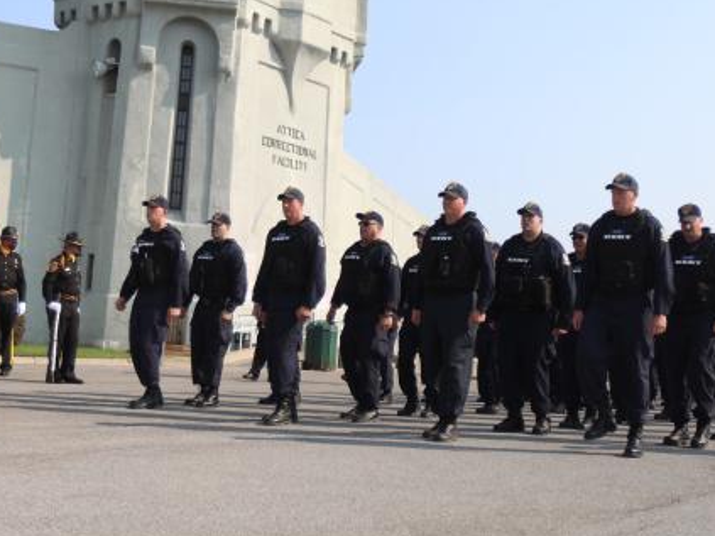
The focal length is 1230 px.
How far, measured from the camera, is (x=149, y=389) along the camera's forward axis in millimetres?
11955

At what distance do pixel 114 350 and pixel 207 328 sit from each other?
1892 centimetres

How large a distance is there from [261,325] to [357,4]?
91.8ft

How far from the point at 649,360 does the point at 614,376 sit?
0.34 meters

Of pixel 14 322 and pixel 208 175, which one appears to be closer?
pixel 14 322

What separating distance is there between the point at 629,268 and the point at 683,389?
6.12 ft

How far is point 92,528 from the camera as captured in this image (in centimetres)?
515

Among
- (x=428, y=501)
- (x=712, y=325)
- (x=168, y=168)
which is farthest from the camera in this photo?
(x=168, y=168)

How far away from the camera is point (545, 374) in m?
11.9

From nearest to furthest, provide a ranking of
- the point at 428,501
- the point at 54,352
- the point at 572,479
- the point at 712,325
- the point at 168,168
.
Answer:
the point at 428,501
the point at 572,479
the point at 712,325
the point at 54,352
the point at 168,168

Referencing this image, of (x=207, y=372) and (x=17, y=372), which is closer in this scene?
(x=207, y=372)

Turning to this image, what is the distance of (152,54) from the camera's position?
3384cm

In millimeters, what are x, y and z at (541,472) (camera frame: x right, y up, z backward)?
(1183, -1308, -7939)

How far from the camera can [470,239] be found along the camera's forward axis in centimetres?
1044

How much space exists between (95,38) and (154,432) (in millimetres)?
27367

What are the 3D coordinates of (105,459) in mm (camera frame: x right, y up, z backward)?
(-1510, -1142, -7488)

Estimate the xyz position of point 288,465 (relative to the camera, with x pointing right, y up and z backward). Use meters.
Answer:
(-0.42, -1.20, -7.56)

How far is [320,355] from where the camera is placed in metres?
27.2

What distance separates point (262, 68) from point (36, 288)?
895 centimetres

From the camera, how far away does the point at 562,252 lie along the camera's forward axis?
37.9 ft

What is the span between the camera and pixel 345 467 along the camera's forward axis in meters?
7.68

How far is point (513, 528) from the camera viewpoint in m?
5.65

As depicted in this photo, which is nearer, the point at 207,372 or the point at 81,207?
the point at 207,372
